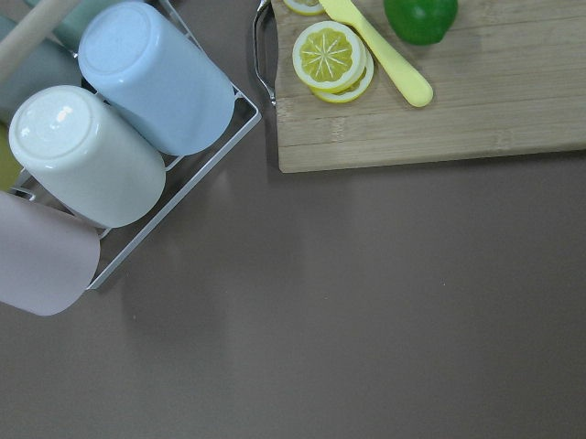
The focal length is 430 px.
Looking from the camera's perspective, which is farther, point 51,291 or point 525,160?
point 525,160

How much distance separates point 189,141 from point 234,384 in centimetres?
21.5

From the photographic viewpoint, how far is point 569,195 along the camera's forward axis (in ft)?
1.16

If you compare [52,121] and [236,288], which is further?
[236,288]

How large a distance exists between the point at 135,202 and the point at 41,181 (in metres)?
0.06

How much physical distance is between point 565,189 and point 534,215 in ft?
0.11

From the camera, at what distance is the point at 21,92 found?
0.29 metres

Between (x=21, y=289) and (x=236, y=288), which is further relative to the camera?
(x=236, y=288)

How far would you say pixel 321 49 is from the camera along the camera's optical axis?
363 mm

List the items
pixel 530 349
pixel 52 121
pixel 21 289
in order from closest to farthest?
pixel 52 121 → pixel 21 289 → pixel 530 349

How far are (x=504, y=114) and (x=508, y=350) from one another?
0.643 ft

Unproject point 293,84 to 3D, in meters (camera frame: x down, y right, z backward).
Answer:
(-0.123, 0.000, -0.379)

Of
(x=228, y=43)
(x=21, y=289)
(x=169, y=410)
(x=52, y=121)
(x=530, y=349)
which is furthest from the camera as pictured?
(x=228, y=43)

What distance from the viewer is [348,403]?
14.20 inches

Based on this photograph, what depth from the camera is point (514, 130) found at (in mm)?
355

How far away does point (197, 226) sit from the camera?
15.45 inches

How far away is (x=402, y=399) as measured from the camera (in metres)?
0.36

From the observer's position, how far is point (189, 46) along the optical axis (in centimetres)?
26.5

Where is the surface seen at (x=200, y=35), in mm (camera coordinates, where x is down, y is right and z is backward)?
(-181, -89, -412)

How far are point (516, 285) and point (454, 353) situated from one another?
0.08 metres

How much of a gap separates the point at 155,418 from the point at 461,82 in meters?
0.40

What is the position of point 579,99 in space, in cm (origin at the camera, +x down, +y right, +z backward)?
(-10.2, 23.7, -35.1)

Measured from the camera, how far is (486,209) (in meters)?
0.36
